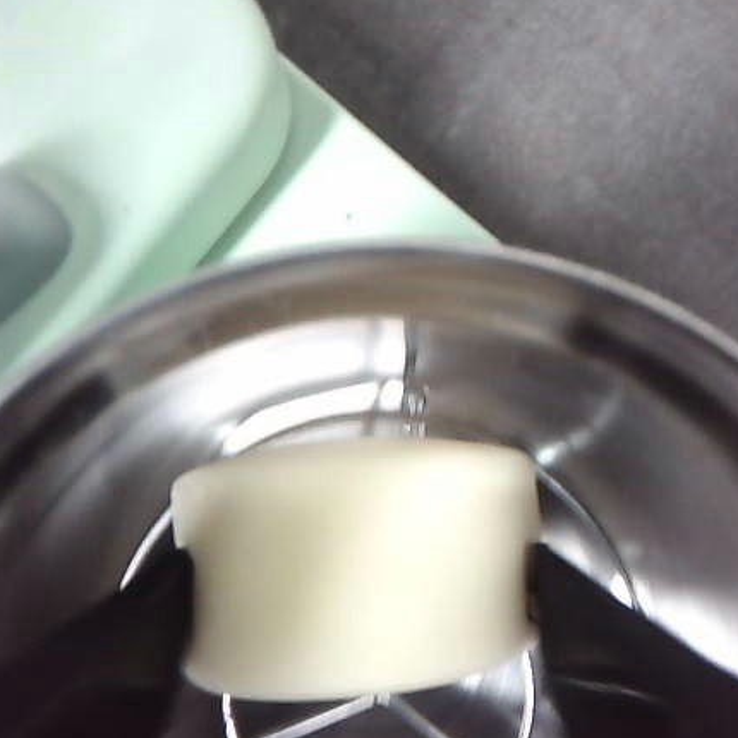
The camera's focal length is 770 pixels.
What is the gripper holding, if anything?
A smooth, cream-coloured rounded object
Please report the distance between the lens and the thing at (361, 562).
About 100 mm.
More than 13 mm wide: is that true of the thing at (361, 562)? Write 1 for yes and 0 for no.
1
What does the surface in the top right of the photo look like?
A mottled dark grey surface
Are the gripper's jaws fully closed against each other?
No, they are held apart by something between them.
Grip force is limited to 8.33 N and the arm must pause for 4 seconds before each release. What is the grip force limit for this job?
The grip force limit is 8.33 N.
